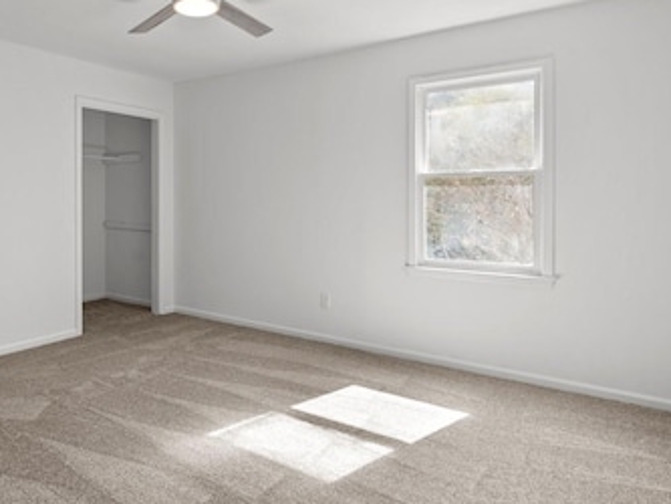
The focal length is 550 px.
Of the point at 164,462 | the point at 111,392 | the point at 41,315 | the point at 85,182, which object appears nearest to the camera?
the point at 164,462

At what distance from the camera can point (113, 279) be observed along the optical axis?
6.53 metres

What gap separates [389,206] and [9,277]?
10.1 feet

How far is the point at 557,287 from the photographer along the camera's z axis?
13.0 feet

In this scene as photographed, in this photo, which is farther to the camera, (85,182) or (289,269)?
(85,182)

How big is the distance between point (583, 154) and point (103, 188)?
5.24m

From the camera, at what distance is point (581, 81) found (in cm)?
376

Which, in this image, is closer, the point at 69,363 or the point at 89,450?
the point at 89,450

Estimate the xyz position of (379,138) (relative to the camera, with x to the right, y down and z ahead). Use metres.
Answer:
(0.32, -0.92, 4.48)

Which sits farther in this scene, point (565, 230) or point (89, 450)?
point (565, 230)

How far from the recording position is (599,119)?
3.73 m

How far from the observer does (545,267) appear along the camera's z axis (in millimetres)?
3980

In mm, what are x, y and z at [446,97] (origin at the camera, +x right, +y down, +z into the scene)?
(791, -1171, 4265)

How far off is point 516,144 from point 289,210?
194cm

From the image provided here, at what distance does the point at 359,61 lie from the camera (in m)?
4.51

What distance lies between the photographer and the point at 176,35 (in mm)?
3856

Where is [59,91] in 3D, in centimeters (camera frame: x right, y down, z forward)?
(-236, -137, 428)

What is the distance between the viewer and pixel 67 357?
4.04 m

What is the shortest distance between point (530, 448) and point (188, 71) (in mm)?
4066

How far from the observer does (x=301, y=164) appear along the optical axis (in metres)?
4.87

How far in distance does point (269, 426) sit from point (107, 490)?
99cm

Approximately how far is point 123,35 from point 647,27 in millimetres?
3427

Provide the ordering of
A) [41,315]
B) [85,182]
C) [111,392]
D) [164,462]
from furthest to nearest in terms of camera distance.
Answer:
[85,182]
[41,315]
[111,392]
[164,462]
